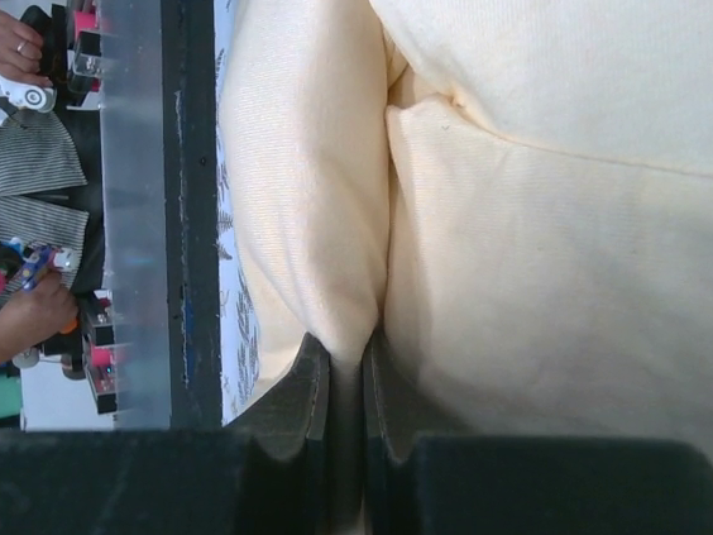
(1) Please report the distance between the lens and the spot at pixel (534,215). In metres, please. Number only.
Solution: 0.095
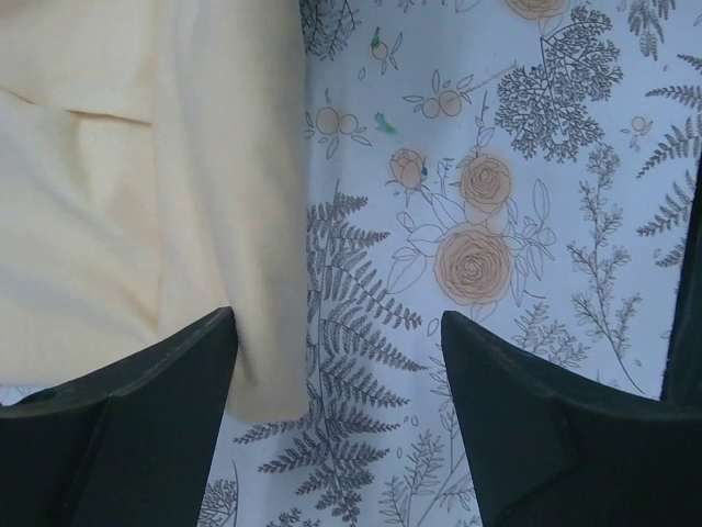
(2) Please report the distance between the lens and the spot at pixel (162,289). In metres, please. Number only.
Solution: 0.174
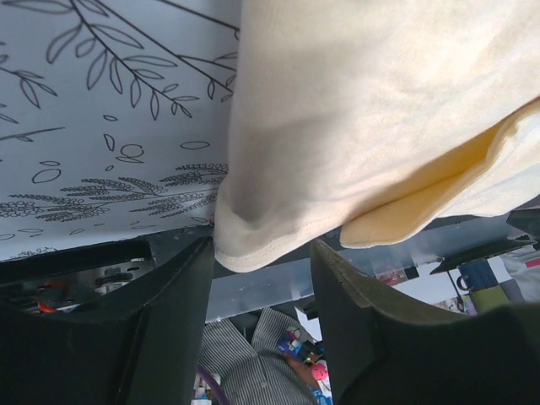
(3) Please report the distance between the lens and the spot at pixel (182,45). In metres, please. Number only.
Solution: 0.062
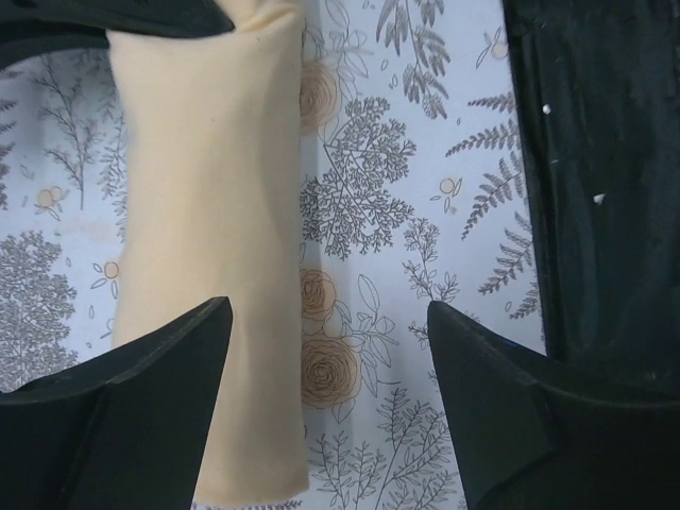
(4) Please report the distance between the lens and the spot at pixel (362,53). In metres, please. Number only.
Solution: 0.219
